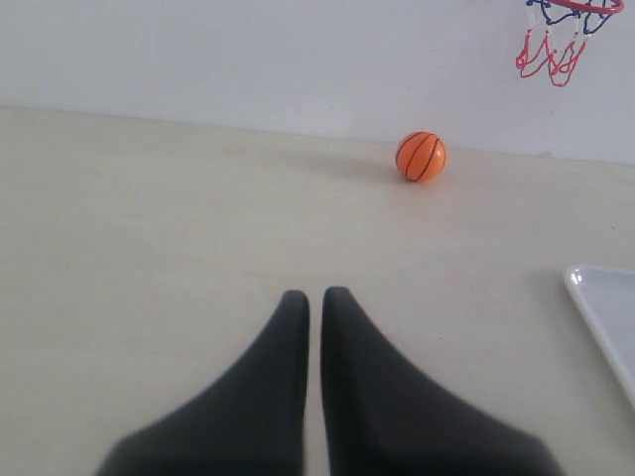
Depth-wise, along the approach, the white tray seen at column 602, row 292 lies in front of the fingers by 0.294 m.
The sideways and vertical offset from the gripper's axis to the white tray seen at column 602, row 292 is 0.258 m right and 0.150 m down.
